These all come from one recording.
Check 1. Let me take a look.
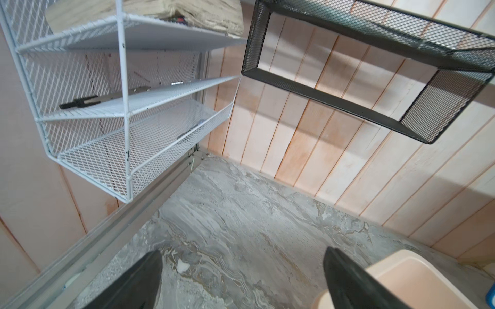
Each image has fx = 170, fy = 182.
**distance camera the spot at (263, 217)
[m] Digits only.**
0.400

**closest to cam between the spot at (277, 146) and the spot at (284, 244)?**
spot at (284, 244)

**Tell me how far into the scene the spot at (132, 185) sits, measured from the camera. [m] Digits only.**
0.187

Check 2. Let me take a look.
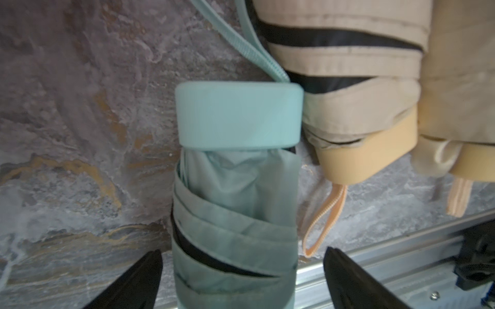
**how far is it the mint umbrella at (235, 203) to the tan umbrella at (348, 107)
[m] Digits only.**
0.056

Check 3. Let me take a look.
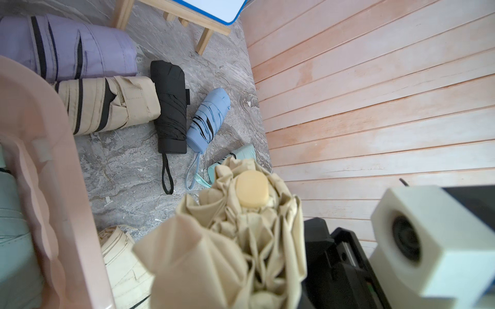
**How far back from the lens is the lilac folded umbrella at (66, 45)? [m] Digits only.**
0.194

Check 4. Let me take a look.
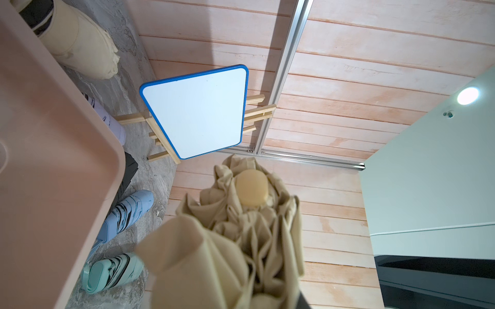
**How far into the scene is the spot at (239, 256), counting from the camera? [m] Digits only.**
0.070

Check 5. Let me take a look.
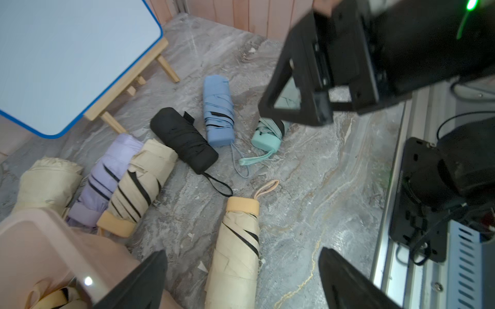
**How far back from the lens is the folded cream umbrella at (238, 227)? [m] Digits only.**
0.251

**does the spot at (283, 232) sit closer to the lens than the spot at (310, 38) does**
no

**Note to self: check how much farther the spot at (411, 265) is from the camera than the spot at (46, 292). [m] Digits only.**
0.039

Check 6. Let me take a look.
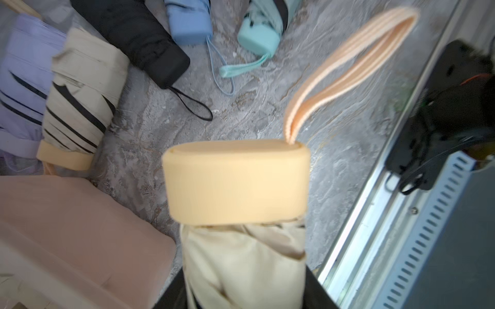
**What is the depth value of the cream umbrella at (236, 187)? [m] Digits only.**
0.055

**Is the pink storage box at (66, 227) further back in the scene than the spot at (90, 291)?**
yes

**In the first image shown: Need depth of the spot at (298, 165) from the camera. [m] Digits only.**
0.511

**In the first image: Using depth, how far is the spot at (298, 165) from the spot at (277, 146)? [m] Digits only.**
0.081

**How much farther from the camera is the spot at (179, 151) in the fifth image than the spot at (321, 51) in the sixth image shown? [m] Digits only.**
0.068

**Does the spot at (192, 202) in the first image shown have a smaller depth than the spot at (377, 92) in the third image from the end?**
yes

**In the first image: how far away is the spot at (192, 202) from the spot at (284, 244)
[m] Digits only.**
0.214

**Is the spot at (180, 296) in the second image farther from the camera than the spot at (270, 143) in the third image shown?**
no

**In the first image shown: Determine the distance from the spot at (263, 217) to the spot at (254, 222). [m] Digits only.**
0.027

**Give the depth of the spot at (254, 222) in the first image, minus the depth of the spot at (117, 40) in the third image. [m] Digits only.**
0.147

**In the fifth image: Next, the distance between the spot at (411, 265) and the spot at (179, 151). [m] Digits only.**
0.404

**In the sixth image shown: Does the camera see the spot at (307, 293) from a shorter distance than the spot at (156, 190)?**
yes

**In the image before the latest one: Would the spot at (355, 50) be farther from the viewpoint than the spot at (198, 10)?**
no

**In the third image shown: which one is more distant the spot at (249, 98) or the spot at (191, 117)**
spot at (249, 98)

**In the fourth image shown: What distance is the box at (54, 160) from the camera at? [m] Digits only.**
0.162

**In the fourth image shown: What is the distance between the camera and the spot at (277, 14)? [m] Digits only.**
0.390

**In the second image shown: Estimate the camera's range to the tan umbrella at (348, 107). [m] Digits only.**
0.065

